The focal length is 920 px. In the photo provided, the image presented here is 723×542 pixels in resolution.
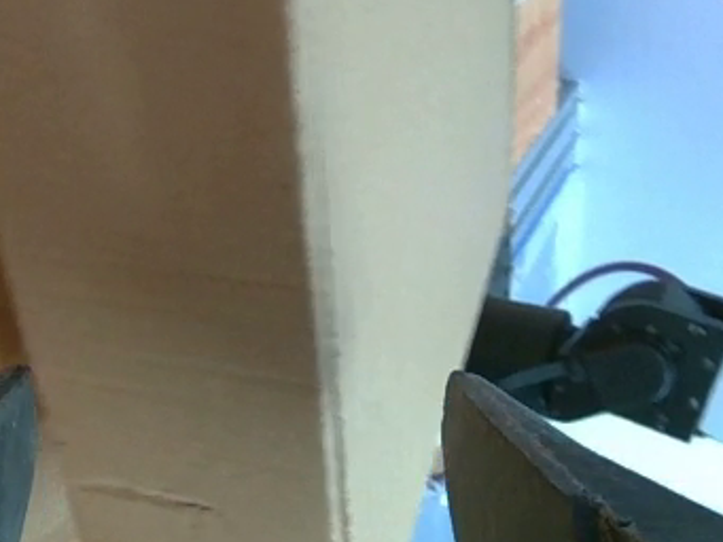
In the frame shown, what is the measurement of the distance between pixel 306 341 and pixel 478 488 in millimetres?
35

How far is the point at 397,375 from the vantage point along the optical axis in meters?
0.194

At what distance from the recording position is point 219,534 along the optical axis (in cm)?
16.8

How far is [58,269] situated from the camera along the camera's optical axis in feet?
0.488

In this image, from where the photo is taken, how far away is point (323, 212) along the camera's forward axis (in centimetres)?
13.9

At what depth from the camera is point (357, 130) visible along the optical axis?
0.501ft

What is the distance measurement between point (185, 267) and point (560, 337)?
39.4cm

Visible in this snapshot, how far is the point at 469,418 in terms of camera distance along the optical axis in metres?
0.136

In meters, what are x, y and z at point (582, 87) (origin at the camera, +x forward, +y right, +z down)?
(0.762, 0.172, -0.147)

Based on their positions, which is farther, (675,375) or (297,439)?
(675,375)

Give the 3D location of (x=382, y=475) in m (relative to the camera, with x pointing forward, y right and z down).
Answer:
(0.186, 0.004, 0.041)

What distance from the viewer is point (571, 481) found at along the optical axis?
10.2cm

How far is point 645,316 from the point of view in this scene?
48.4cm

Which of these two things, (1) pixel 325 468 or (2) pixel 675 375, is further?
(2) pixel 675 375

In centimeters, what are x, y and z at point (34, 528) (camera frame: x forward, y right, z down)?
(24.9, -9.3, 7.3)

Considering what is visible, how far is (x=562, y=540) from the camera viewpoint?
9.7 centimetres

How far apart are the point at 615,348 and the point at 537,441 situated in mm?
384

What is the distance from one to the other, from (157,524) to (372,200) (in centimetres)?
7.3

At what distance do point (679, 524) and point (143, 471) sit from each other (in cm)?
10.2
